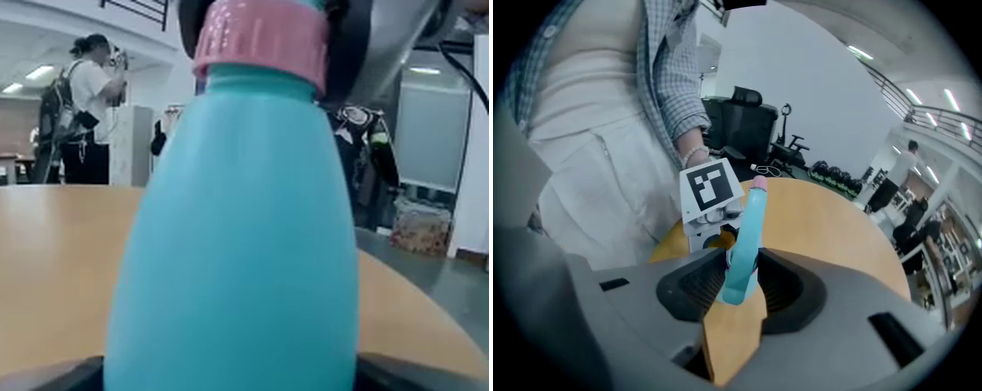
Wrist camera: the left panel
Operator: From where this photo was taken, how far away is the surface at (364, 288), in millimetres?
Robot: approximately 267mm
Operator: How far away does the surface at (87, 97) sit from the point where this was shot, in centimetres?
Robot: approximately 144.6cm
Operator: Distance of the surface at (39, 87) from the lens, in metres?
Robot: approximately 4.457m
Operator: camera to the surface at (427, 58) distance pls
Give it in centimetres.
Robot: approximately 350.8cm
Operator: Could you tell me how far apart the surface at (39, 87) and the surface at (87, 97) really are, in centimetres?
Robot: approximately 453.9cm
